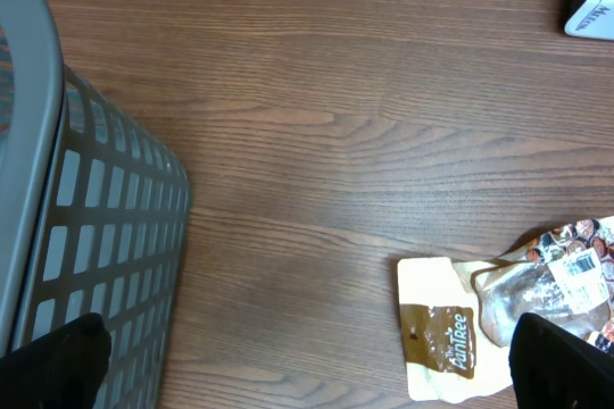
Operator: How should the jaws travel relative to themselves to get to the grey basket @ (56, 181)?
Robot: 0.101 meters to the left / 0.012 meters up / 0.076 meters forward
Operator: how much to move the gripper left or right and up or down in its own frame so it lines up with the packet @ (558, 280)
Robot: 0.244 meters to the right / 0.135 meters down
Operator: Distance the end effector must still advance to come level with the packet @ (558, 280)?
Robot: Approx. 0.199 meters
